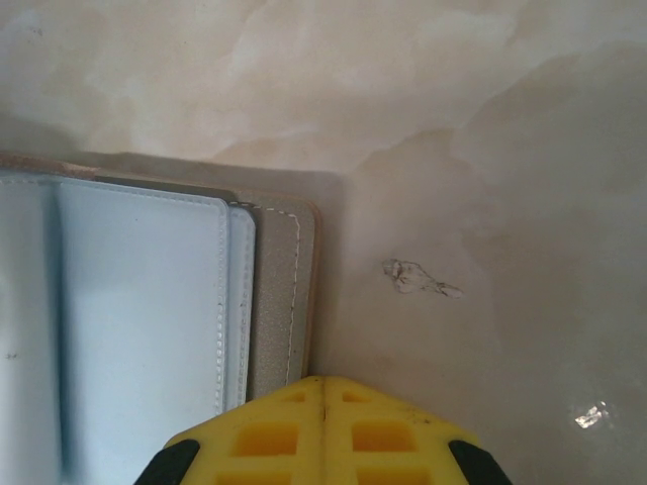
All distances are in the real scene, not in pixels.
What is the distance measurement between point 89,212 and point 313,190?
0.054 metres

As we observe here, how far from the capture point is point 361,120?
0.270ft

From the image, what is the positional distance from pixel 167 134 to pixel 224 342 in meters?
0.052

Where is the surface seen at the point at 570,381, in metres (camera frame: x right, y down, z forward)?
(0.049, 0.027, 0.078)

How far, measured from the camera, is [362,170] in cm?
8.4

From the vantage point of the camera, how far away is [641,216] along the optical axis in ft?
0.230

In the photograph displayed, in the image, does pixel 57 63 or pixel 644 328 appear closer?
pixel 644 328

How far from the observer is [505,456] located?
8.3cm

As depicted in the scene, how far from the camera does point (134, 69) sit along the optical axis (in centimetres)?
9.6

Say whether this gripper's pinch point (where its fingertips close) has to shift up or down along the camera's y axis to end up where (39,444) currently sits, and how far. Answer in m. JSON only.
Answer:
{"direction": "down", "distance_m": 0.017}

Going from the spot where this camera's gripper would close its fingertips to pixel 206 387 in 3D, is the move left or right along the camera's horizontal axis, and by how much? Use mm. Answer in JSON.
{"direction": "left", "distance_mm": 28}

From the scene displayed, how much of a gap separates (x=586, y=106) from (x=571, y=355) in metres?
0.047

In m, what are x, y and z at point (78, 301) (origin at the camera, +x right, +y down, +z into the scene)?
(-0.062, 0.014, 0.099)

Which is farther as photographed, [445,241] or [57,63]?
[57,63]

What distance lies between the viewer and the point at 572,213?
0.073 m

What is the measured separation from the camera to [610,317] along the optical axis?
0.242 ft

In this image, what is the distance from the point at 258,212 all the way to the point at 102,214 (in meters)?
0.039

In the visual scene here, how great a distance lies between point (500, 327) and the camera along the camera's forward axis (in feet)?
0.262

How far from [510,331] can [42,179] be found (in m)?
0.112

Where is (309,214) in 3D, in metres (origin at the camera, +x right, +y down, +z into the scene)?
(-0.003, -0.007, 0.083)

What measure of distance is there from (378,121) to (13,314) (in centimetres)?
10.1

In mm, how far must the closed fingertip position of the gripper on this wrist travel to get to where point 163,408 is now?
40

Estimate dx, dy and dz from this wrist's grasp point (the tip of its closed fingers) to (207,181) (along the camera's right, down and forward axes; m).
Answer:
(-0.028, -0.051, 0.001)

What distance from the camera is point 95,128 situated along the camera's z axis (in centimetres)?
10.2
